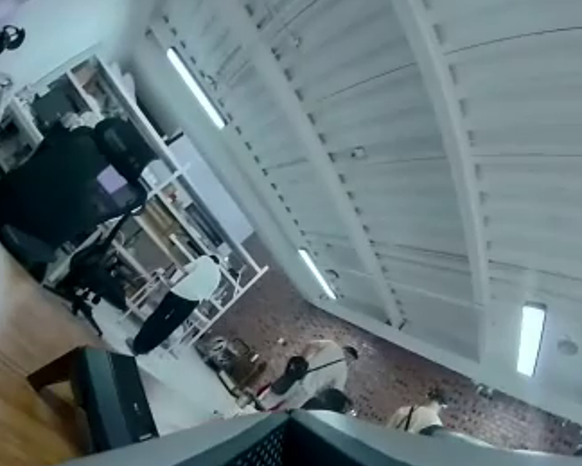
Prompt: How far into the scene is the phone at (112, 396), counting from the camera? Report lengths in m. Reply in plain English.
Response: From the lens, the phone at (112, 396) is about 0.25 m away.

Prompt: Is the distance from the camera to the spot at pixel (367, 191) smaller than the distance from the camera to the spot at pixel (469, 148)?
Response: no

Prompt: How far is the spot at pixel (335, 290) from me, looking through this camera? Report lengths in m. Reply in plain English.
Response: In camera coordinates, the spot at pixel (335, 290) has a depth of 4.77 m.

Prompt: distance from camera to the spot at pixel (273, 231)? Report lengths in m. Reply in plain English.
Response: In camera coordinates, the spot at pixel (273, 231) has a depth of 4.81 m.

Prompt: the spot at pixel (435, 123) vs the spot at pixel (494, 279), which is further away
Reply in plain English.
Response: Of the spot at pixel (435, 123) and the spot at pixel (494, 279), the more distant from the viewpoint is the spot at pixel (494, 279).

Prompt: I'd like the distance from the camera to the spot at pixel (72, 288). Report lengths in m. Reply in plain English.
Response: Along the camera's viewing axis, the spot at pixel (72, 288) is 2.02 m out.

